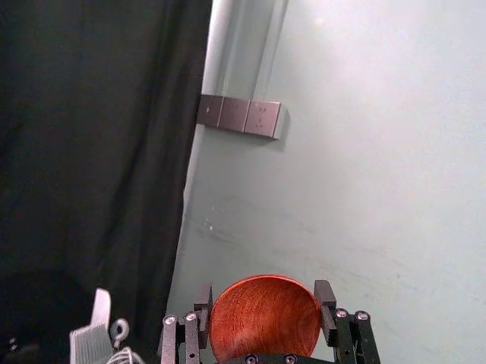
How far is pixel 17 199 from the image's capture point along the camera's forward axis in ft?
2.310

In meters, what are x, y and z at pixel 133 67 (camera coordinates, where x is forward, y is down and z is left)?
(0.773, -0.301, 0.282)

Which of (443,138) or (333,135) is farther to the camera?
(333,135)

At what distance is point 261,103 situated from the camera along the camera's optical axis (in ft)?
2.468

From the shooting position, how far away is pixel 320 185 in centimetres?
71.0

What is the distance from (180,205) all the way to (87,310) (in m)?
0.367

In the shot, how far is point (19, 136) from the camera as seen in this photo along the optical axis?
67.5 centimetres

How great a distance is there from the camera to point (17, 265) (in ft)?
2.428

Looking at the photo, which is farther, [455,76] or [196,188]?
[196,188]

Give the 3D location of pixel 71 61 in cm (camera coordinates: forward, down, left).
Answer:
(69.3, -28.5, 40.1)

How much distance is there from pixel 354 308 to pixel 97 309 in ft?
1.847

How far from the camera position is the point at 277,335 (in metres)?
0.161

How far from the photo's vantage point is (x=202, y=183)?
2.994 feet

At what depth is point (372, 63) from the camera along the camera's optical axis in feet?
2.123

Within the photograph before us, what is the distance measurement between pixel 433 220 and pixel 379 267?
5.73 inches

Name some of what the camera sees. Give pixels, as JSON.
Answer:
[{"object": "bowl", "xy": [264, 318]}]

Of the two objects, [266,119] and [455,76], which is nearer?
[455,76]

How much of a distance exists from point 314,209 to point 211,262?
14.23 inches
